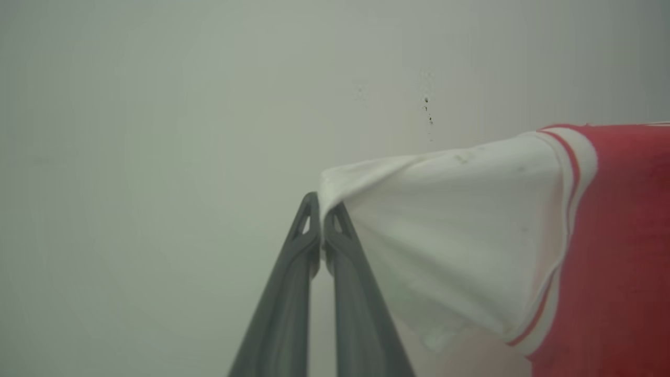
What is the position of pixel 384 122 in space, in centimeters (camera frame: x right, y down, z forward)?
(8.7, -9.9, 43.9)

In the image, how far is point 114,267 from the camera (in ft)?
1.073

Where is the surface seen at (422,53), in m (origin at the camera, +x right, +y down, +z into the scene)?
(0.157, -0.228, 0.454)

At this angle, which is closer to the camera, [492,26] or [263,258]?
[263,258]

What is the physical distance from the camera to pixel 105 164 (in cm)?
37.9

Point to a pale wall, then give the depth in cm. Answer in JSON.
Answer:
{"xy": [156, 131], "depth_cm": 40.0}

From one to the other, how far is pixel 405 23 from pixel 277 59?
9.39 inches

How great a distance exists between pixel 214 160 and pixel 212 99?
0.105 m

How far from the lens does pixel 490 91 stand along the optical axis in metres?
0.438

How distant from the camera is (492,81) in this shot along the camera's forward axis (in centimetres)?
44.2

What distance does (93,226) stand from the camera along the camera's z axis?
0.367 meters

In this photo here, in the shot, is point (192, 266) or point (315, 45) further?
point (315, 45)

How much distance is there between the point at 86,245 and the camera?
13.60 inches

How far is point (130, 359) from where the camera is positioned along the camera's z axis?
0.325m

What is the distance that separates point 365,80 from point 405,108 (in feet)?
0.276

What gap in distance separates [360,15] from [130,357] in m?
0.632

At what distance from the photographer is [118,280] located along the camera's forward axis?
1.073ft
